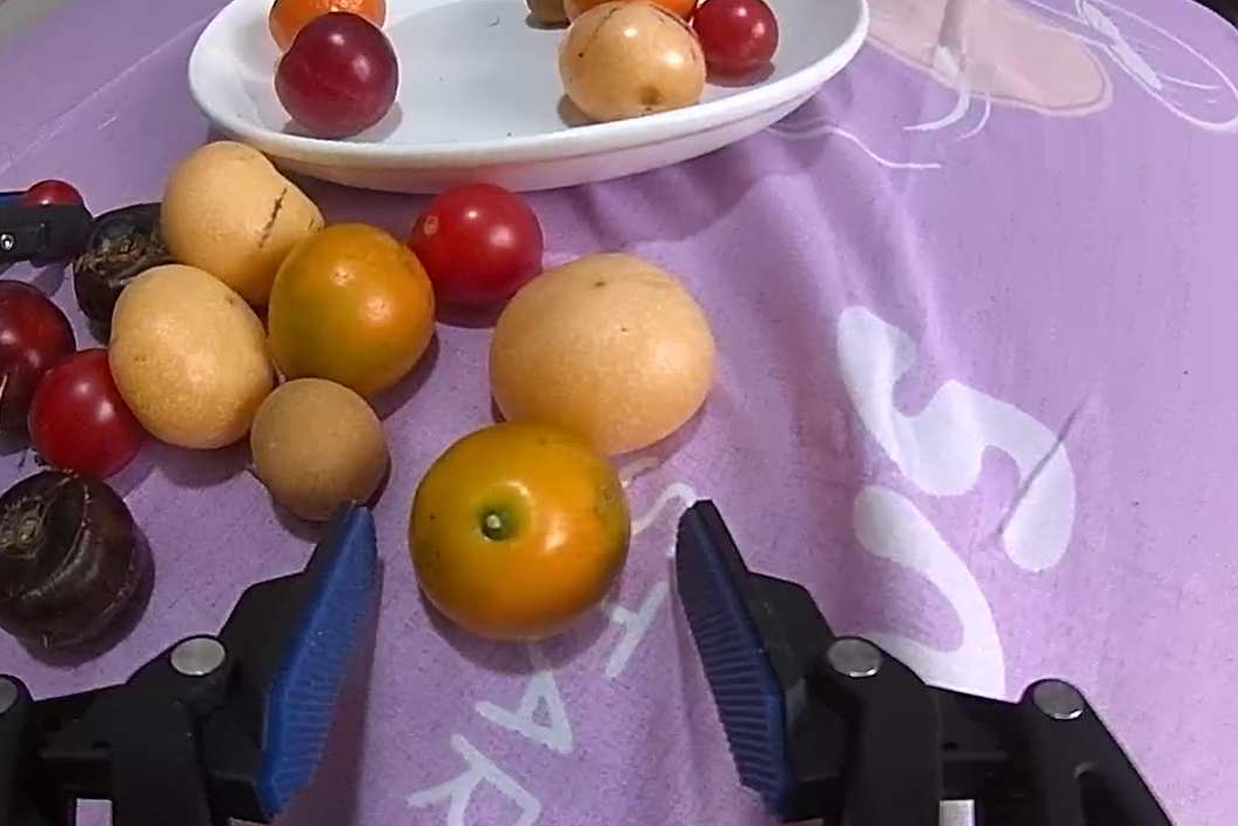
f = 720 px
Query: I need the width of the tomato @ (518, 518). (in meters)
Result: Somewhere near 0.036 m.
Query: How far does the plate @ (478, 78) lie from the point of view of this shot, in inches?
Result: The camera is 10.1 in from the plate @ (478, 78).
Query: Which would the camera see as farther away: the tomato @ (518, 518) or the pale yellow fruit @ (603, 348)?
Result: The pale yellow fruit is further.
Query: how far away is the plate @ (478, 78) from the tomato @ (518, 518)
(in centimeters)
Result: They're about 19.5 cm apart.
